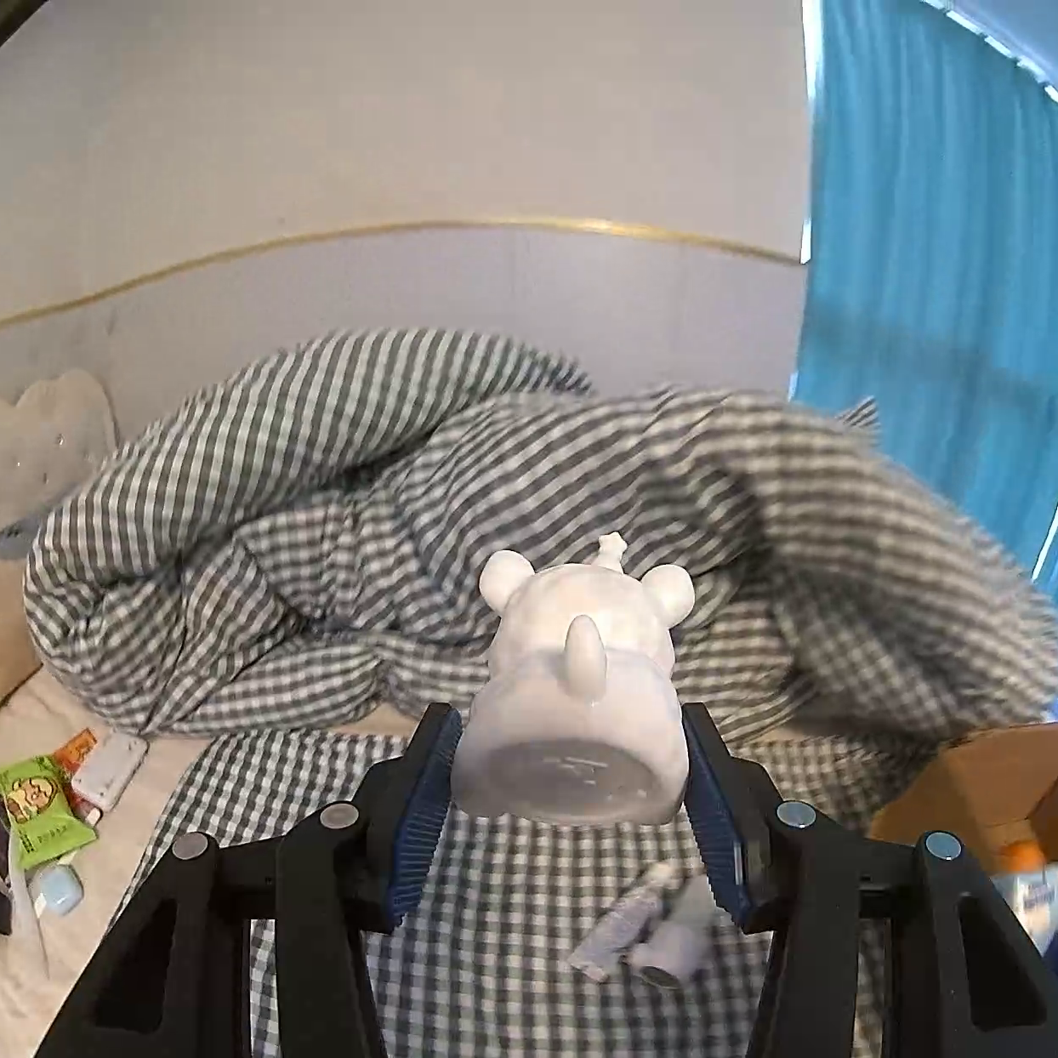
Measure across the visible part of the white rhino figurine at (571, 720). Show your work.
Actual size ≈ 5.7 cm
Edges: (568, 824), (577, 563)
Size in the image = √((577 - 568)² + (824 - 563)²) = 261 px
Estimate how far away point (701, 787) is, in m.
0.092
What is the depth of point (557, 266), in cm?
106.3
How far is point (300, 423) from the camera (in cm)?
39.7
